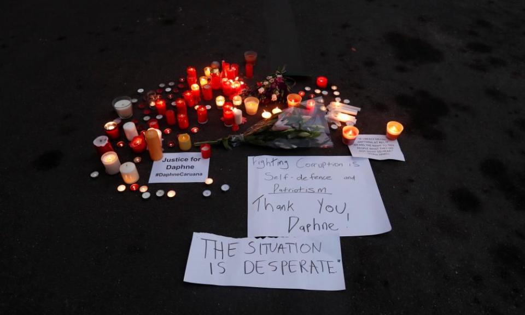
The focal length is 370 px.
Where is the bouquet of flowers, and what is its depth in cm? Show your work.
Location: (284, 131)
Edge pixels: (194, 143), (327, 126)
Apparent size = √((327 − 194)² + (143 − 126)²) = 134 px
Real size ≈ 67.0 cm
Depth = focal length × real size / apparent size = 370 × 67.0 / 134 = 185.0 cm
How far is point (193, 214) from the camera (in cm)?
159.4
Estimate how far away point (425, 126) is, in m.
2.017
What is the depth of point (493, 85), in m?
2.326
